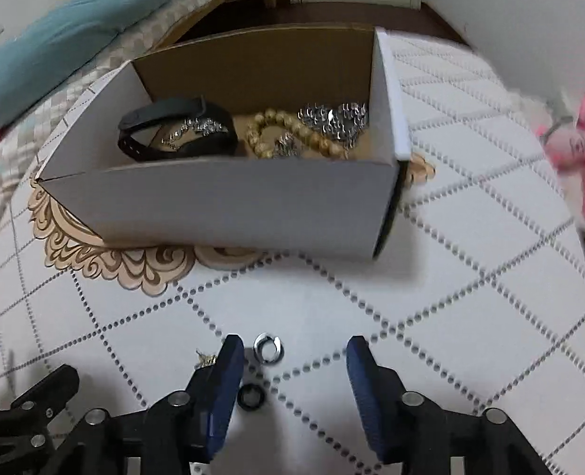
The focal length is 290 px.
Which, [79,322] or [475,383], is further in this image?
[79,322]

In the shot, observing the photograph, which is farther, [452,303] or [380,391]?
[452,303]

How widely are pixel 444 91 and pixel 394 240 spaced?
17.1 centimetres

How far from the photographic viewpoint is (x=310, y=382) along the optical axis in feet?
0.388

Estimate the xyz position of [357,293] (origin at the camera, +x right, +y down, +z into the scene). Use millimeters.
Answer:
(32, 27, 136)

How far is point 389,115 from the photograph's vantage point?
0.321ft

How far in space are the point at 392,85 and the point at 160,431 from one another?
0.142 meters

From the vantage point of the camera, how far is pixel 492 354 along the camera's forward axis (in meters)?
0.111

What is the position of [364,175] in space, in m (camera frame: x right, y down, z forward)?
(0.023, -0.020, 0.090)

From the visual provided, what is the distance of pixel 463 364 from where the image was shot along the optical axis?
0.112 meters

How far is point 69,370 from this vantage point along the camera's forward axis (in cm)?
11.1

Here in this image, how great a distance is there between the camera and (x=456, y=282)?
132 millimetres

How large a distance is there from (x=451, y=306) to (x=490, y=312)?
2.5 centimetres

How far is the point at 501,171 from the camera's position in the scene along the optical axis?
0.164 meters

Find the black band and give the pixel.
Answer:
(174, 129)

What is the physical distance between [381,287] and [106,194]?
0.141 metres

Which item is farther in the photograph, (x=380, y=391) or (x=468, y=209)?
(x=468, y=209)

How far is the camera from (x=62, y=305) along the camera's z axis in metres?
0.151
